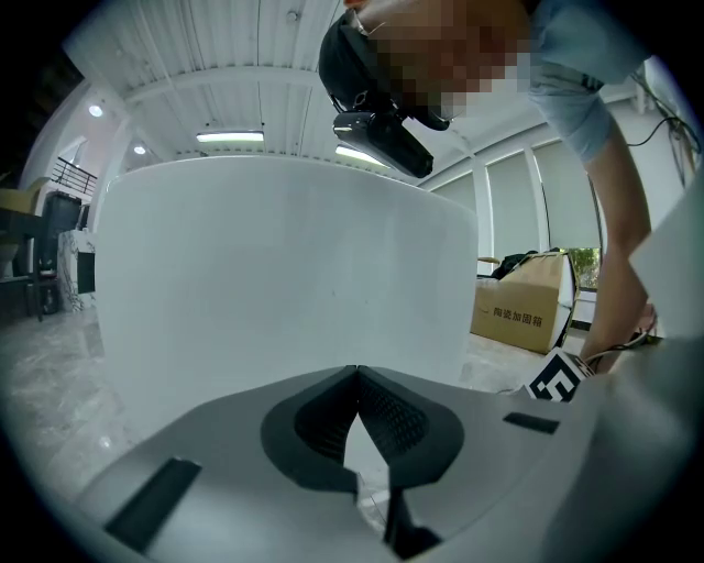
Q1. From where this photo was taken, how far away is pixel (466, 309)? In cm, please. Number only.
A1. 28.5

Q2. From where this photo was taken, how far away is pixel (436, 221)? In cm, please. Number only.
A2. 24.2

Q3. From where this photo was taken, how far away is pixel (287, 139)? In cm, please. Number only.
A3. 236.8

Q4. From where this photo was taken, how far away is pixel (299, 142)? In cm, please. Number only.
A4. 247.9

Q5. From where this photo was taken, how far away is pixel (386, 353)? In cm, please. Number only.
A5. 23.3

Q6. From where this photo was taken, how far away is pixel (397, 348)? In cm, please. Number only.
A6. 23.8

